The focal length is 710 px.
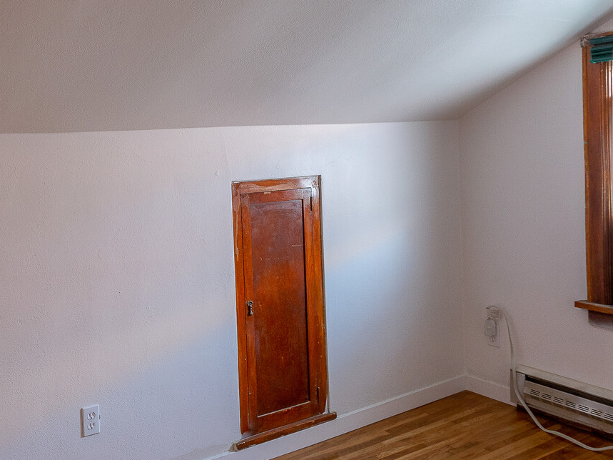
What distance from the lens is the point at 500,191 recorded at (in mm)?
4355

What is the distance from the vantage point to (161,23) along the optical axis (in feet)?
7.69

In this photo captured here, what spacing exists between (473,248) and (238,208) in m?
1.74

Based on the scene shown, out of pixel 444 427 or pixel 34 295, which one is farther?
pixel 444 427

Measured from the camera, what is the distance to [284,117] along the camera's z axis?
136 inches

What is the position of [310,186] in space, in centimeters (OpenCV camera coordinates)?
(1, -23, 370)

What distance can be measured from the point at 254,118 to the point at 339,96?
0.44 metres

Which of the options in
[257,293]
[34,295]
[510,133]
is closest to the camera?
[34,295]

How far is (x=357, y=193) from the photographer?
3.97 metres

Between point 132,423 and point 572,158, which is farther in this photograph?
point 572,158

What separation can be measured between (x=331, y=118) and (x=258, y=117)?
50 centimetres

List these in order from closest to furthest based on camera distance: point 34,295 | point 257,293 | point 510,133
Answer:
point 34,295 < point 257,293 < point 510,133

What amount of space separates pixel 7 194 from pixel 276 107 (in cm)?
131

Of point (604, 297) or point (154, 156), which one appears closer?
point (154, 156)

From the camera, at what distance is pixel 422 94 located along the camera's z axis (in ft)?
12.7

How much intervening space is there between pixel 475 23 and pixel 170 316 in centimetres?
187

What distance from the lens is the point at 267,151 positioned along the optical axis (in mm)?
3491

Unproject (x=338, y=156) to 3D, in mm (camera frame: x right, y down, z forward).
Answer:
(152, -397, 3844)

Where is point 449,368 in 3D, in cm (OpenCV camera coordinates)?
(81, 81, 456)

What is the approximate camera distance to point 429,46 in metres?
3.30

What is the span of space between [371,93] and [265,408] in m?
1.63

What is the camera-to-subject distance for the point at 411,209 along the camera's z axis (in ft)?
14.0

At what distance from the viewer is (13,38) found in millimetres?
2105
